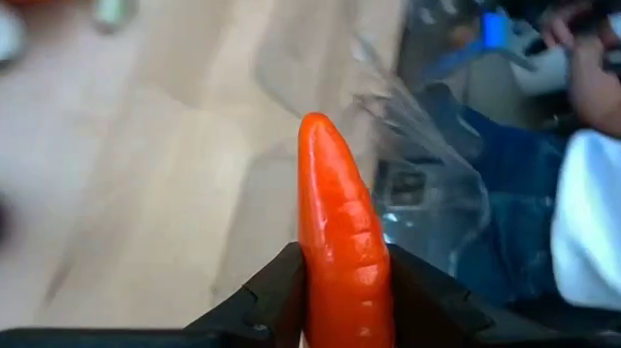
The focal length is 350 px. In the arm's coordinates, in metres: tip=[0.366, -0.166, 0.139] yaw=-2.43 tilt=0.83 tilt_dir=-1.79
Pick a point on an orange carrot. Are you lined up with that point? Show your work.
Orange carrot: at (345, 256)
Spot straight below the gripper: (165, 244)
Error right in the image ≈ -0.016 m, after correcting for the viewing angle (in raw pixels, the point is right of the landing spot)
Error up in the image ≈ 0.002 m
Image right, in the arm's axes = (cos(yaw), sin(yaw)) = (cos(-2.43), sin(-2.43)) = (-0.757, -0.653)
Image up, in the arm's axes = (-sin(yaw), cos(yaw)) = (0.653, -0.757)
Move = error right * image right + error up * image up = -0.016 * (-0.757, -0.653) + 0.002 * (0.653, -0.757) = (0.013, 0.009) m
Target = tip + move = (0.366, -0.166) + (0.013, 0.009) = (0.379, -0.157) m
Length of the move = sqrt(0.013^2 + 0.009^2) = 0.016 m
Lined up (within 0.02 m)? 0.016 < 0.02, so yes
